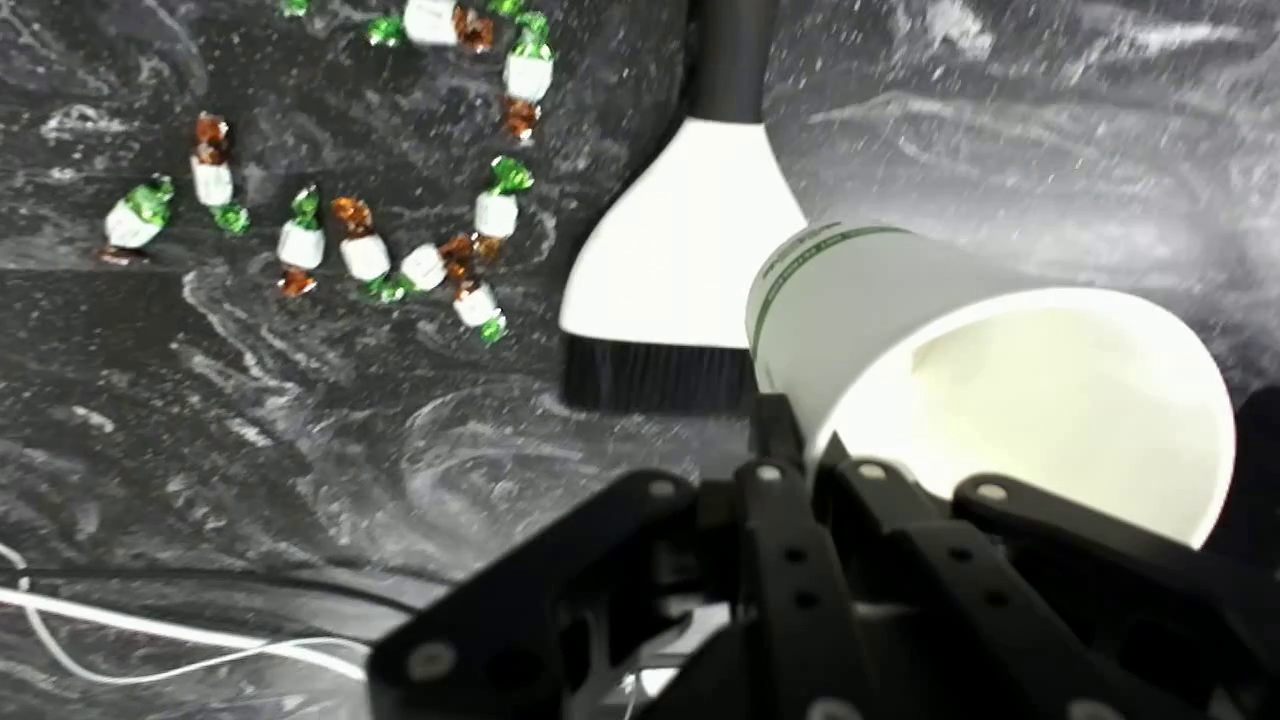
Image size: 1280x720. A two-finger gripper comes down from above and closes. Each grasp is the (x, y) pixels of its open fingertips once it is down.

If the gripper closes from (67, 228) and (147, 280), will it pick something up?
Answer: No

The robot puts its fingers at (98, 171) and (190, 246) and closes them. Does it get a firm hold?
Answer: Yes

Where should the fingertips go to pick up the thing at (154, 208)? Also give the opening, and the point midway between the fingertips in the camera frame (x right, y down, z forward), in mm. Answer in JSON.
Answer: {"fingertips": [[104, 180], [184, 236]], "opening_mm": 42, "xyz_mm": [-253, -77, 371]}

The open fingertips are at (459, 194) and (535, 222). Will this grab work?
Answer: Yes

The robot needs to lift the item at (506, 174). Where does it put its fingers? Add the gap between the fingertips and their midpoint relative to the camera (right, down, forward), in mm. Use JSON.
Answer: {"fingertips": [[457, 191], [537, 223]], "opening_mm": 43, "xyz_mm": [-76, -80, 382]}

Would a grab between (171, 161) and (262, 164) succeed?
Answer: Yes

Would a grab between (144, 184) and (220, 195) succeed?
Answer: No

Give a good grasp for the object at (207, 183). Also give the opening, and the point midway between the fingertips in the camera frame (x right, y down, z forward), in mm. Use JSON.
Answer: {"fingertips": [[177, 147], [255, 160]], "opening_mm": 35, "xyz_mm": [-209, -101, 358]}

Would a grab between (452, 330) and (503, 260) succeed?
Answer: Yes

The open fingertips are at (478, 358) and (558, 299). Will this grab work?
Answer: No

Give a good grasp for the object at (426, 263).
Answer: [[408, 209], [495, 341]]

